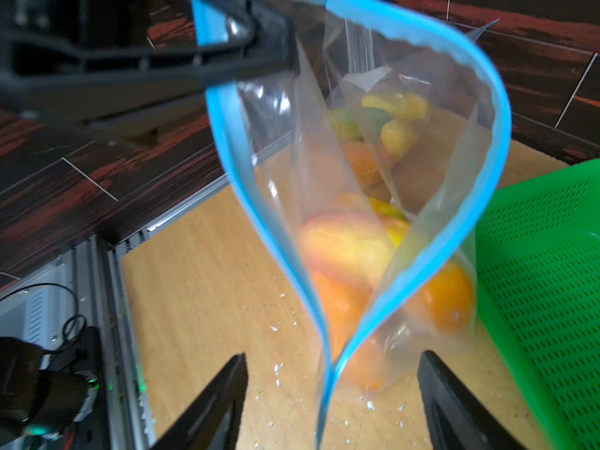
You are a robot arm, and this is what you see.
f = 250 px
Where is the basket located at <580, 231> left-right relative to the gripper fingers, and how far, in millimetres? 341 right
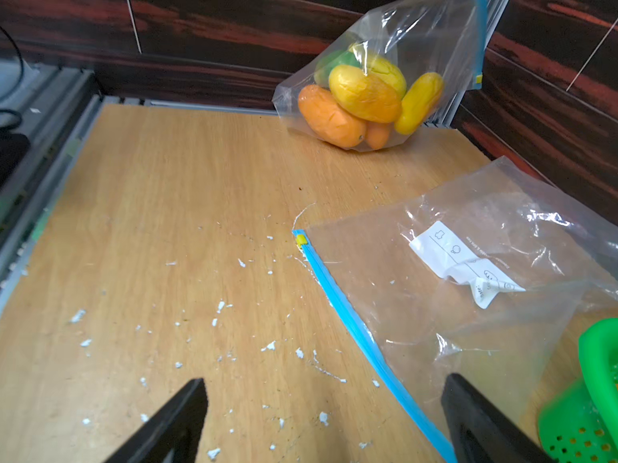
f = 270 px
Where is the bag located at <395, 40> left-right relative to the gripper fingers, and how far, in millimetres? 104 right
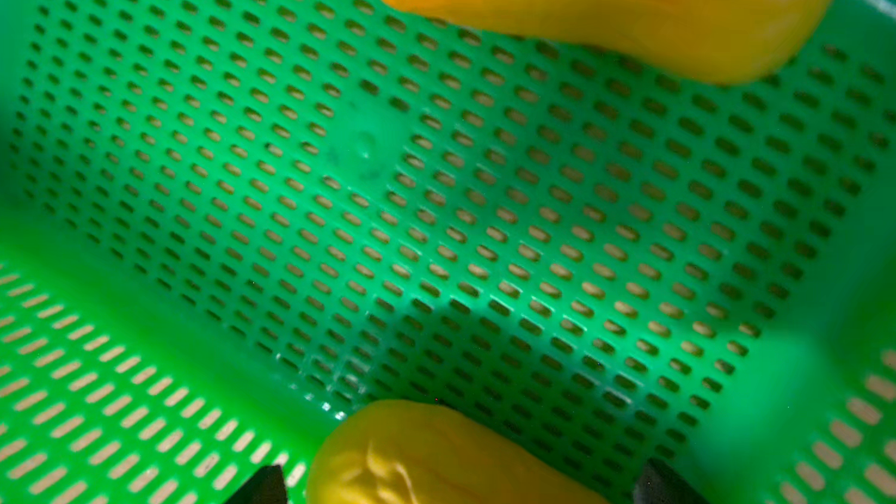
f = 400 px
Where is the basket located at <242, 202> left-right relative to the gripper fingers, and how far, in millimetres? 78 left
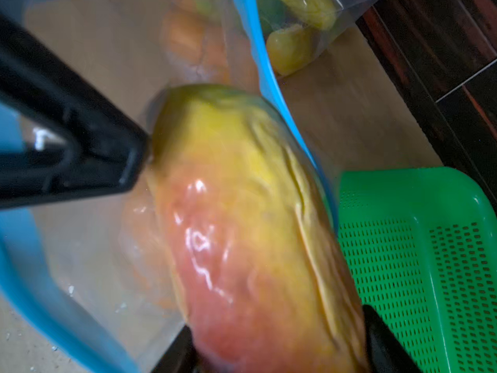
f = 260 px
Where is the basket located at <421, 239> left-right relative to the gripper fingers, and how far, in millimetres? 212 right
